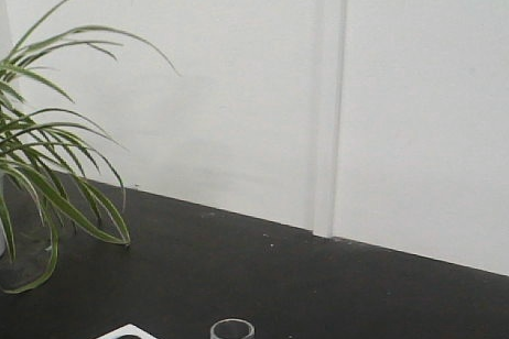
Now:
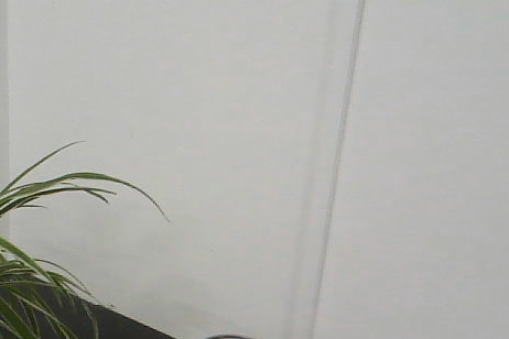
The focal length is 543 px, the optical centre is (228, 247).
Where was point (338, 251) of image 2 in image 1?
[354, 75]
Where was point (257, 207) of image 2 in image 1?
[267, 47]
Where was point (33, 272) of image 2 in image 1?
[52, 128]
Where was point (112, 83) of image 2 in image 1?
out of view
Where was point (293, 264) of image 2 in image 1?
[309, 100]
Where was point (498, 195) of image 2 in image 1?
out of view
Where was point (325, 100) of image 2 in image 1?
out of view
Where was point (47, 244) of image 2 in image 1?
hidden
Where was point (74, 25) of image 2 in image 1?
out of view
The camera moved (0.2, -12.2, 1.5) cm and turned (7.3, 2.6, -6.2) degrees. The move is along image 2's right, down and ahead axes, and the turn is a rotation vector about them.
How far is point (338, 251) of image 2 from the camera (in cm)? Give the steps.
Match in image 1: (354, 75)
Lens distortion: small
Without the rotation = (354, 75) rotated by (-7.3, -2.6, 6.2) degrees = (338, 162)
Parallax in y = 162 - 251 = -89 px
Pixels from centre = 162 - 247 = -85 px
Depth = (focal length × move down - pixels from centre × move ahead) / parallax = (543 × (-12.2) - (-85) × 1.5) / (-89) = (-6624.6 - (-127.5)) / (-89) = -6497.1 / (-89) = 73.0 cm
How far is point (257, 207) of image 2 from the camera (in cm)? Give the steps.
Match in image 1: (267, 47)
Lens distortion: small
Without the rotation = (267, 47) rotated by (-7.3, -2.6, 6.2) degrees = (258, 127)
Parallax in y = 127 - 207 = -80 px
Pixels from centre = 127 - 247 = -120 px
Depth = (focal length × move down - pixels from centre × move ahead) / parallax = (543 × (-12.2) - (-120) × 1.5) / (-80) = (-6624.6 - (-180)) / (-80) = -6444.6 / (-80) = 80.6 cm
